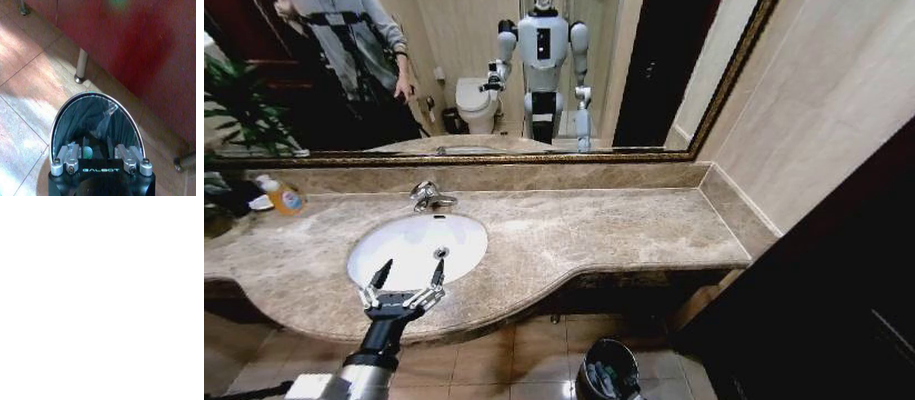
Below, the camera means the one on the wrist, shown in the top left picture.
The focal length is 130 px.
How far off is the surface at (184,48) from whoever took this picture?
(1) 0.393 m
(2) 0.251 m
(3) 0.614 m
-> (1)
How far from the camera would you say the surface at (184,167) is?
(1) 1.256 m
(2) 4.574 m
(3) 2.397 m
(4) 0.658 m
-> (4)
Is the surface at (16,131) in excess of 1.2 m from the lens?
(1) Yes
(2) No
-> (2)
At what distance from the camera does the surface at (32,148) appear?
(1) 2.289 m
(2) 0.561 m
(3) 1.133 m
-> (2)
